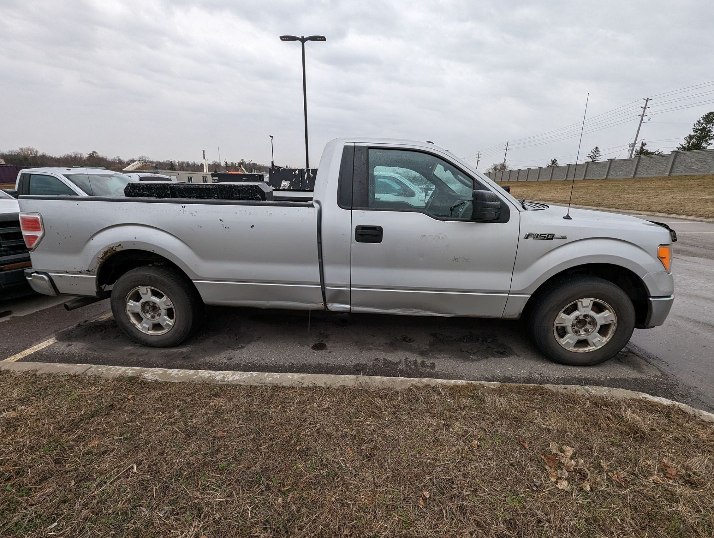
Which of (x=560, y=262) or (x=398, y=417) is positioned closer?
(x=398, y=417)

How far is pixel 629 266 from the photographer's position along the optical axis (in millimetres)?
2787

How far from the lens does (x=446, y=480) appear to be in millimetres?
1778

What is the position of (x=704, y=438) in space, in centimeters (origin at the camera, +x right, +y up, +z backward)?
(217, -106, -207)

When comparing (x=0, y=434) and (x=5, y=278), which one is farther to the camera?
(x=5, y=278)

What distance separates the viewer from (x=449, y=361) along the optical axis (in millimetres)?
3125

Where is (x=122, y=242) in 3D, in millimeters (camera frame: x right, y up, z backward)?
(-2094, 234, -2971)

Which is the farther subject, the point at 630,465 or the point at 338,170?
the point at 338,170

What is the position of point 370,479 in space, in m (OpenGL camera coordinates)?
(0.07, -1.12, -1.77)

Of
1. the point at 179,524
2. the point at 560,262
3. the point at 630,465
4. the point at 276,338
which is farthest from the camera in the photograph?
the point at 276,338

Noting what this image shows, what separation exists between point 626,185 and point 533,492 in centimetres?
3649

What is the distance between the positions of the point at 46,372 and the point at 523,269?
4.01m

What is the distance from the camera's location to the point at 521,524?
1.57m

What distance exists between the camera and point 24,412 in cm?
222

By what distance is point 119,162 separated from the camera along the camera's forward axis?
29594mm

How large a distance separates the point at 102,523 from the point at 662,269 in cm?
414

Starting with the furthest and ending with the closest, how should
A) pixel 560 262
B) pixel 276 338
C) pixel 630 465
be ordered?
1. pixel 276 338
2. pixel 560 262
3. pixel 630 465

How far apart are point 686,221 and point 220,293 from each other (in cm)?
1760

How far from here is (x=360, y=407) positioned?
2303 millimetres

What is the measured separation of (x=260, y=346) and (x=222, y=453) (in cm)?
147

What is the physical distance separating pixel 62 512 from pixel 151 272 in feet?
6.44

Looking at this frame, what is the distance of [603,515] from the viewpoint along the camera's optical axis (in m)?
1.62

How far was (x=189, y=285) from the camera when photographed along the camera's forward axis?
3.23 metres
